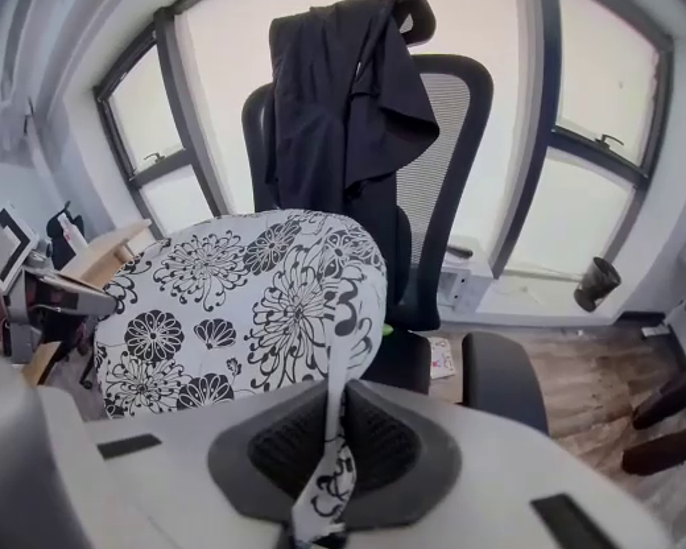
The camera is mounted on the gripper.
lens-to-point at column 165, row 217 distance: 128.9 cm
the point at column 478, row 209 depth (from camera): 86.0 cm
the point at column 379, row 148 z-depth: 30.6 cm
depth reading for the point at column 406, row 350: 41.5 cm
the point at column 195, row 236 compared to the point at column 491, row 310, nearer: the point at column 195, row 236
